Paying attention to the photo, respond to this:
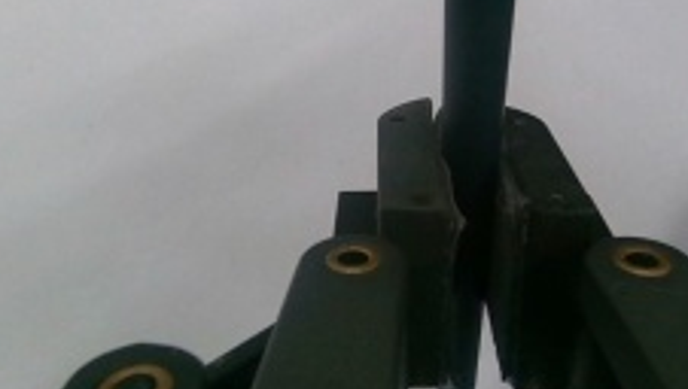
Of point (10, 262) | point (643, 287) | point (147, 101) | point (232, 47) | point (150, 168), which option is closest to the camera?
point (643, 287)

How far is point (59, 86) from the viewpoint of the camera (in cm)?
24.4

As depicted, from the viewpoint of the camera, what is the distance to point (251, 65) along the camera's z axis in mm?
265

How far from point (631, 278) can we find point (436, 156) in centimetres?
2.8

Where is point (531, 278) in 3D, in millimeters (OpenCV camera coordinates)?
(23, 10, 79)

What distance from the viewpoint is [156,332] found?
0.18 meters

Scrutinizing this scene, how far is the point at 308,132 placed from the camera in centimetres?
24.2

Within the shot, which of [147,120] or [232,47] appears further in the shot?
[232,47]

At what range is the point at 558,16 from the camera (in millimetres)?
318

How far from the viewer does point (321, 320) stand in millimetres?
65

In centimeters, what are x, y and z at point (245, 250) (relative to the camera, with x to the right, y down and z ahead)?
(-2.9, 1.7, 20.2)

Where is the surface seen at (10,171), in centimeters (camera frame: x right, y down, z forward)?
(-10.4, -0.8, 21.4)

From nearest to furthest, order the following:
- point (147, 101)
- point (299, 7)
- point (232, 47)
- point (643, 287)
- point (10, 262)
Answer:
1. point (643, 287)
2. point (10, 262)
3. point (147, 101)
4. point (232, 47)
5. point (299, 7)

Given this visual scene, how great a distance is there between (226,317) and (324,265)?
12.2 cm

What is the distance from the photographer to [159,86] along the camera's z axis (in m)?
0.25

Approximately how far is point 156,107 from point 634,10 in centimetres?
24.5

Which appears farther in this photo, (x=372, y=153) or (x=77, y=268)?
(x=372, y=153)

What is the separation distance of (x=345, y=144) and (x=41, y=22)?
0.14 meters

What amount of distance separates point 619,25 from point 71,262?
0.884 ft

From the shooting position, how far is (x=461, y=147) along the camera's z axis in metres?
0.08

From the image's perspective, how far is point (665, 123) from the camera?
26.8 centimetres

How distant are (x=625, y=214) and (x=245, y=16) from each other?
17.7 centimetres

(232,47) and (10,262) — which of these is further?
(232,47)
